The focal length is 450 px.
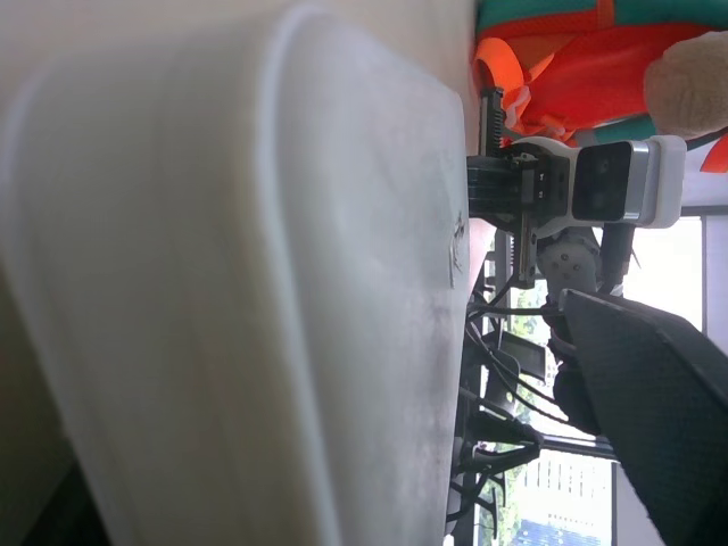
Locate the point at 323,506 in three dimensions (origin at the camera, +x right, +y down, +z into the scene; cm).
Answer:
(-0.6, 3.3, 6.4)

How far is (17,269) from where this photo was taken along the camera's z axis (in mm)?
61

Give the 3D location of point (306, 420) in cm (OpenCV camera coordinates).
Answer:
(-0.8, 2.0, 6.0)

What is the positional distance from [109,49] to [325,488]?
0.239 ft

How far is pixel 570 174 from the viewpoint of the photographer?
0.267 metres

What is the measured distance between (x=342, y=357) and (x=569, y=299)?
5.6cm

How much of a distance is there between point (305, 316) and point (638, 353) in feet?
0.182

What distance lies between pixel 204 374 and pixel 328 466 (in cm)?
2.5

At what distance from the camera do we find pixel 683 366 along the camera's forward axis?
0.065 metres

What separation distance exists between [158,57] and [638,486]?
0.099 m

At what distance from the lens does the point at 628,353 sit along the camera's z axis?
7.7 cm

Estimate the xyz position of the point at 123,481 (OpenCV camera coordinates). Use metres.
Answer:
(-0.034, 0.029, 0.063)

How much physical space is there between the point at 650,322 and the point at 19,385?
3.86 inches

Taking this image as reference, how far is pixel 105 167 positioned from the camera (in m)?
0.056

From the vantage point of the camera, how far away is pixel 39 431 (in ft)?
0.224

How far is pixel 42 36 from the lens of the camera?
0.072 metres

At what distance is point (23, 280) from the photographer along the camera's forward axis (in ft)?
0.202

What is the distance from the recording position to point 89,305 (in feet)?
0.195
